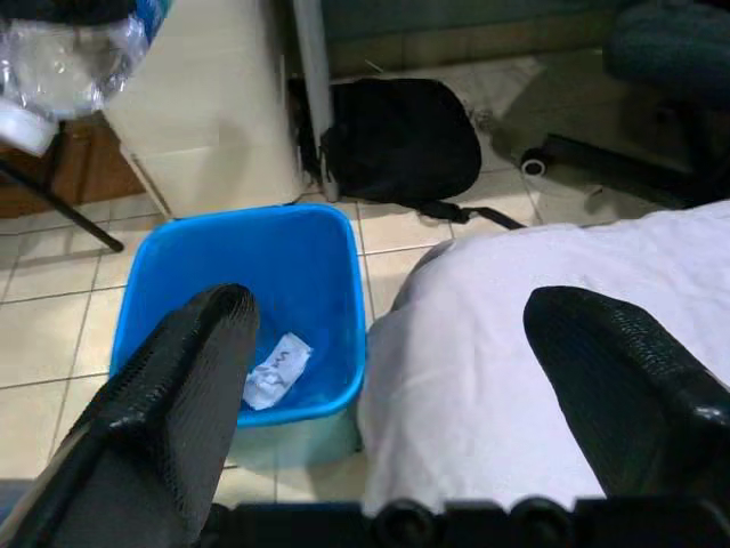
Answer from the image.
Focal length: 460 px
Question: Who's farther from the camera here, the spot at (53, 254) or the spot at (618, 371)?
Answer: The spot at (53, 254)

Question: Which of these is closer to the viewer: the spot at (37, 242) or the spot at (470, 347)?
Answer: The spot at (470, 347)

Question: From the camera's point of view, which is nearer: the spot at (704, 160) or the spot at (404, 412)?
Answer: The spot at (404, 412)

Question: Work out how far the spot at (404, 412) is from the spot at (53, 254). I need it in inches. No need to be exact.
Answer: 40 inches

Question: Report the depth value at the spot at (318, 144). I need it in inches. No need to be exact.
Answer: 36 inches

